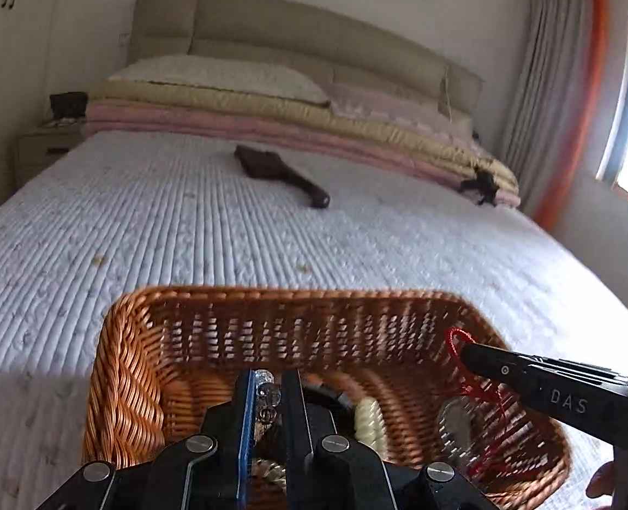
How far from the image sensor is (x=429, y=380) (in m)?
0.261

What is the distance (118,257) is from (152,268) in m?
0.044

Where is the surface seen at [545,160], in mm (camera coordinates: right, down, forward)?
(1450, -617, 1679)

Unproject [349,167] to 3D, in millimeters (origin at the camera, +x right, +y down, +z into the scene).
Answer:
(106, -255, 956)

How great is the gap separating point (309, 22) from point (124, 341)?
5.356ft

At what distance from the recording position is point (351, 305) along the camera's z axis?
0.792 ft

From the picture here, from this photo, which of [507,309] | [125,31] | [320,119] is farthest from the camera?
[125,31]

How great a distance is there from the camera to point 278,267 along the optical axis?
1.229 feet

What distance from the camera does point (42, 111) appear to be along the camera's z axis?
120.6cm

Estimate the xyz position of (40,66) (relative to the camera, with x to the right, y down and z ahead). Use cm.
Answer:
(-128.5, -100.2, 105.3)

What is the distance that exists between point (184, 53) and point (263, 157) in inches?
37.77

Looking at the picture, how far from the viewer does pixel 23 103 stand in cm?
101.3

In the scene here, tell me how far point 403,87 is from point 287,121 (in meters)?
0.943

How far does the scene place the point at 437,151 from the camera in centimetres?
118.1

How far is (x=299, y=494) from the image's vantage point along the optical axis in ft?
0.208

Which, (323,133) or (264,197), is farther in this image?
(323,133)

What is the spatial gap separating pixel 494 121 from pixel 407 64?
846mm

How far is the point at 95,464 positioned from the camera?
0.056m

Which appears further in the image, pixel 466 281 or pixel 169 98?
pixel 169 98

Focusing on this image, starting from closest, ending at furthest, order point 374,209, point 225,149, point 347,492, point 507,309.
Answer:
point 347,492
point 507,309
point 374,209
point 225,149

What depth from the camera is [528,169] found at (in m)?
1.795

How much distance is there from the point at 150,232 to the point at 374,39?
1.587 m

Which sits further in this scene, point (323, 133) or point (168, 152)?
point (323, 133)
